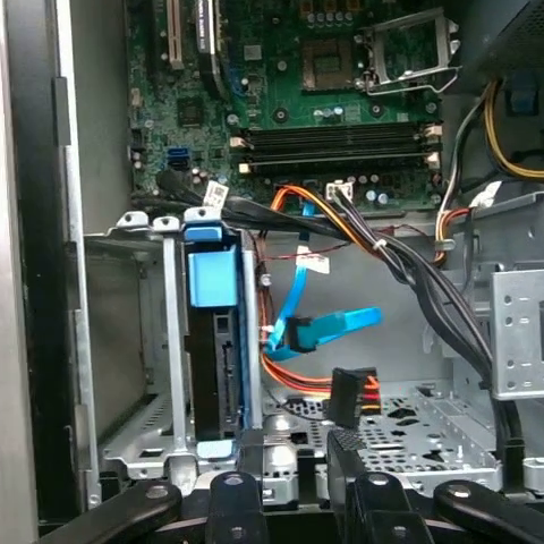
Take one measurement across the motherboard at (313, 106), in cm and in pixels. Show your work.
Actual size: about 24.4 cm
Opposite edges: (129, 106), (440, 106)
Size in pixels = 440 - 129 = 311 px
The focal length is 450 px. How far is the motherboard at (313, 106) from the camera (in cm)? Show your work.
Depth = focal length * actual size / size in pixels = 450 * 24.4 / 311 = 35.3 cm
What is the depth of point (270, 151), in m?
0.350
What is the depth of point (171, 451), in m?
0.226
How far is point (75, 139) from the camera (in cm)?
20.8
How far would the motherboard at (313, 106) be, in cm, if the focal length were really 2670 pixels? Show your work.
Depth = focal length * actual size / size in pixels = 2670 * 24.4 / 311 = 209.5 cm
